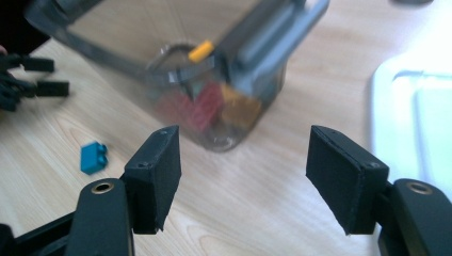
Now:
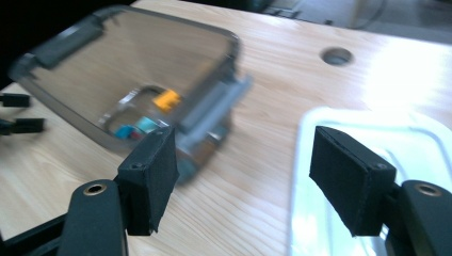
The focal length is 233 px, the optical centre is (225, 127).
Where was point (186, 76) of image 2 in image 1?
[224, 24]
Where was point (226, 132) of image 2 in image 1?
[277, 90]
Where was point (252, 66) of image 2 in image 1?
hidden
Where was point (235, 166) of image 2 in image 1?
[289, 128]
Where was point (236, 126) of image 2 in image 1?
[288, 83]
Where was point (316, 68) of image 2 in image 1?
[386, 11]
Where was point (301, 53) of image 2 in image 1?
out of view
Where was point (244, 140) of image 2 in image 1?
[299, 97]
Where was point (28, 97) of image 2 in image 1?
[53, 62]
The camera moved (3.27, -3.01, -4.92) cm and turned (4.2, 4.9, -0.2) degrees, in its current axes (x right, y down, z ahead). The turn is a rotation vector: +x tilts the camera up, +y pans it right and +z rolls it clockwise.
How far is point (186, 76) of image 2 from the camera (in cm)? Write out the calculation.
Same point in image 1: (224, 24)
Lens distortion: small
Without the rotation = (224, 24) rotated by (-4.2, -4.9, 0.2) degrees = (205, 43)
Disparity in y = 43 - 76 = -33 px
Pixels from centre = 43 - 127 = -84 px
Depth = (focal length · move down - pixels from centre · move ahead) / disparity = (233 · (-3.01) - (-84) · (-4.92)) / (-33) = (-701.33 - 413.28) / (-33) = -1114.61 / (-33) = 33.8 cm
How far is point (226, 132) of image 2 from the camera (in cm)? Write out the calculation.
Same point in image 1: (277, 90)
Lens distortion: small
Without the rotation = (277, 90) rotated by (-4.2, -4.9, 0.2) degrees = (256, 108)
Disparity in x = 256 - 226 = 30 px
Pixels from centre = 256 - 225 = 31 px
Depth = (focal length · move right - pixels from centre · move ahead) / disparity = (233 · 3.27 - 31 · (-4.92)) / 30 = (761.91 - (-152.52)) / 30 = 914.43 / 30 = 30.5 cm
